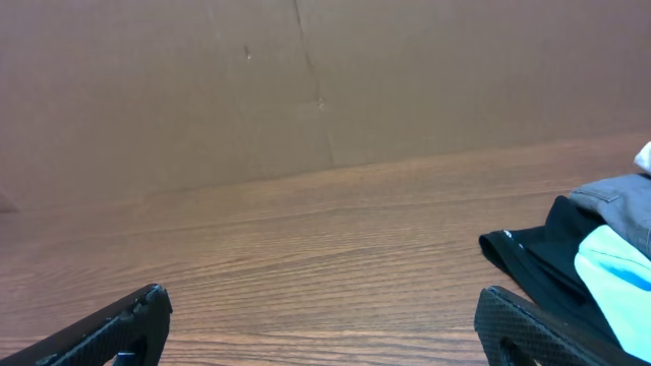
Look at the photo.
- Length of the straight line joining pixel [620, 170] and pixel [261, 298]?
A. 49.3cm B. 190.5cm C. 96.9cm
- A
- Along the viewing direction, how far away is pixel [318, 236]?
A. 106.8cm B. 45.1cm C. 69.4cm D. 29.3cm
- B
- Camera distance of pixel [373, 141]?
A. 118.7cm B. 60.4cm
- B
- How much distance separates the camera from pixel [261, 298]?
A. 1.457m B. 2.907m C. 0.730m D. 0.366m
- D
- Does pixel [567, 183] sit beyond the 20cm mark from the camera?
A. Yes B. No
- A
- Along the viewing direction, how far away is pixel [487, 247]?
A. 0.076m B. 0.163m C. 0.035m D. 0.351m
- D
